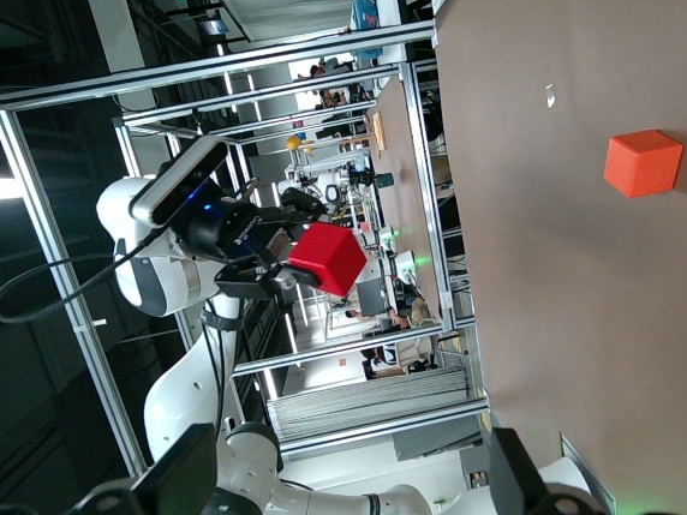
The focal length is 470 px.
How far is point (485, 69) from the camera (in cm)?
93.5
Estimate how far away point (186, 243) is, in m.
0.492
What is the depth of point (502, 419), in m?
1.424
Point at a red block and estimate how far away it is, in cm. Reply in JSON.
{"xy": [644, 157], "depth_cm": 44.5}
